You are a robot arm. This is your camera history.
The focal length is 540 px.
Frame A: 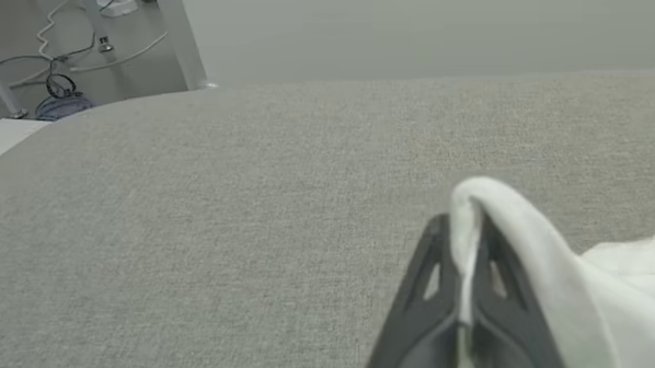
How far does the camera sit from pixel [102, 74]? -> Roughly 1.530 m.
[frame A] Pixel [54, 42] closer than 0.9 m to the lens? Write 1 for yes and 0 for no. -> 0
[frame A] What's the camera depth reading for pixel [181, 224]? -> Roughly 0.298 m.
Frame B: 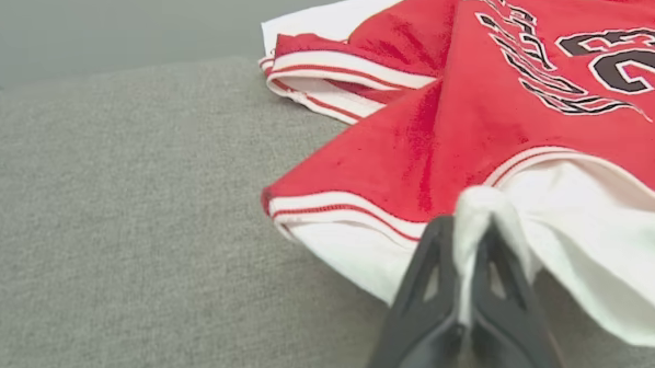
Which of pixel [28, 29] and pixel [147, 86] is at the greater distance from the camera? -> Pixel [28, 29].
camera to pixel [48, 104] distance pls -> Roughly 0.356 m.
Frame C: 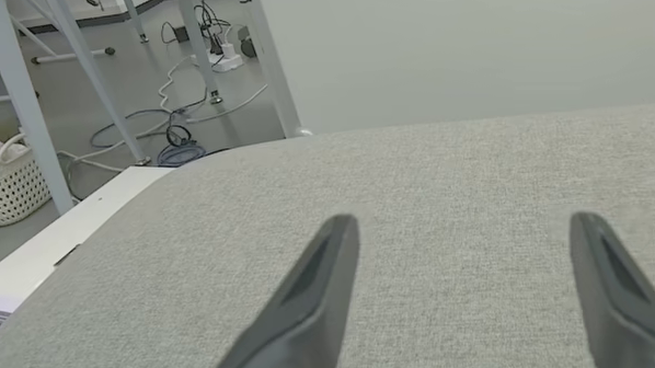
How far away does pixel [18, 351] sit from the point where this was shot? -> Roughly 0.351 m.
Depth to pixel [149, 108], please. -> Roughly 1.847 m.
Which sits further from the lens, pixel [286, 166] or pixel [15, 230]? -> Pixel [15, 230].
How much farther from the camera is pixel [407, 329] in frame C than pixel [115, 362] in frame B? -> 0.053 m.
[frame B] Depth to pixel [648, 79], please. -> Roughly 0.271 m.
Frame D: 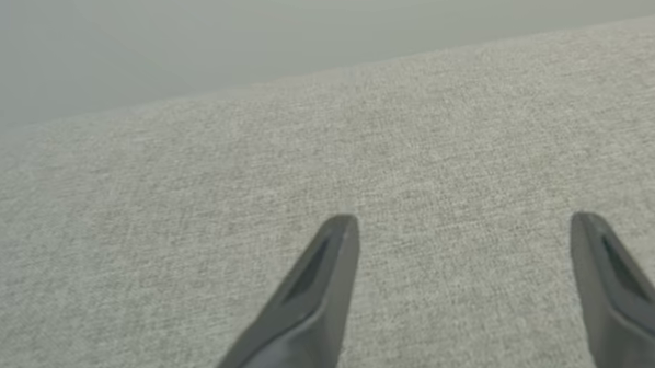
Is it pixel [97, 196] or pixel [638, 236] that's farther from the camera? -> Pixel [97, 196].
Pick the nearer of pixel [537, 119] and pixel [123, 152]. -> Pixel [537, 119].
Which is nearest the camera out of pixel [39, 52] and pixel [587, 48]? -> Pixel [587, 48].
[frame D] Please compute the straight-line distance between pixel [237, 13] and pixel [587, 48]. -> Roughly 0.354 m.
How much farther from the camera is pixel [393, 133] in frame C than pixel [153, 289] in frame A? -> 0.195 m.
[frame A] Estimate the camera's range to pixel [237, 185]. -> Roughly 0.316 m.
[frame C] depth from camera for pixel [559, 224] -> Roughly 0.280 m.
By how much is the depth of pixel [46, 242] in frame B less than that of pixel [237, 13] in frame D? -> 0.267 m.
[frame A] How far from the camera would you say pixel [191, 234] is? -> Roughly 0.290 m.
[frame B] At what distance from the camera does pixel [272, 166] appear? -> Roughly 0.269 m.
